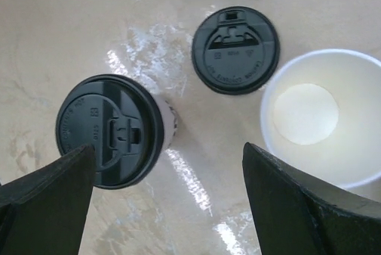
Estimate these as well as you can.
Projected onto the approach axis, the distance from the fingertips to the lidless paper cup at x=335, y=118 comes to 9.4 centimetres.
Measured against the claw, the lidless paper cup at x=335, y=118 lies right.
